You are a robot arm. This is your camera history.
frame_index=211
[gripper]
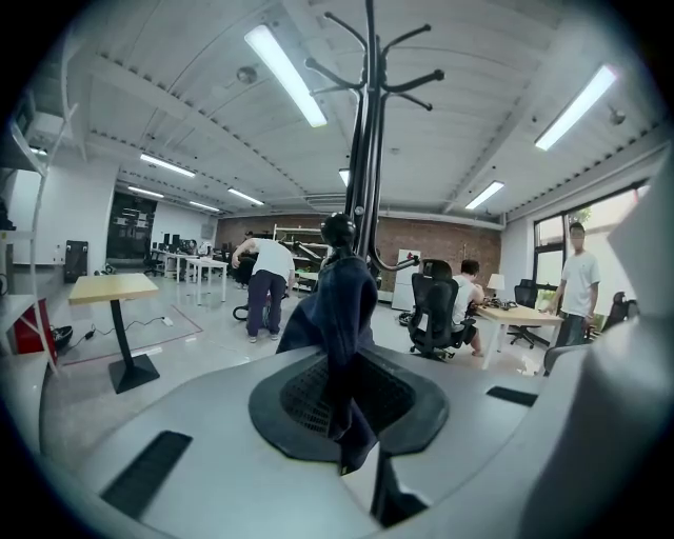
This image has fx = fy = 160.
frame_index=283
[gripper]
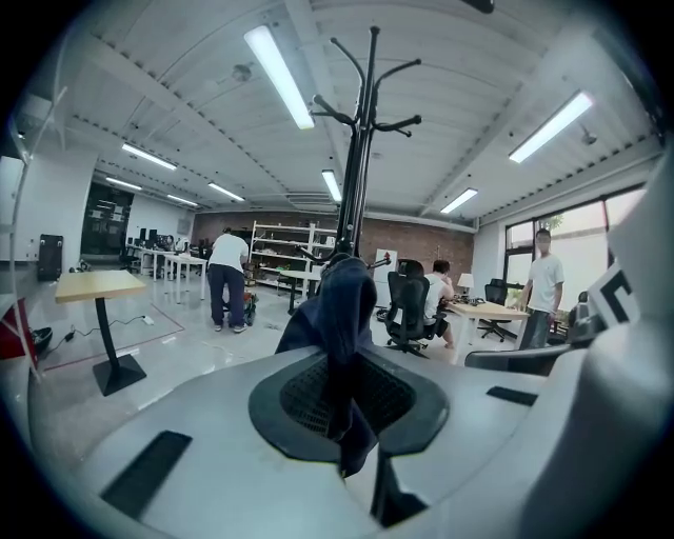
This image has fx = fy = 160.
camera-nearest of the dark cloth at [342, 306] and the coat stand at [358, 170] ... The dark cloth
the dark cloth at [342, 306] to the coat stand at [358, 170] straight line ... 31cm
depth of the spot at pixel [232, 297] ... 173cm
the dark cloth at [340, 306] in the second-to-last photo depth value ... 9cm
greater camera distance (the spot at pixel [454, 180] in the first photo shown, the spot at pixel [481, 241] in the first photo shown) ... The spot at pixel [481, 241] in the first photo shown
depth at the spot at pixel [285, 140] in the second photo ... 212cm
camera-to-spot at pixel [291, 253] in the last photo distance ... 434cm
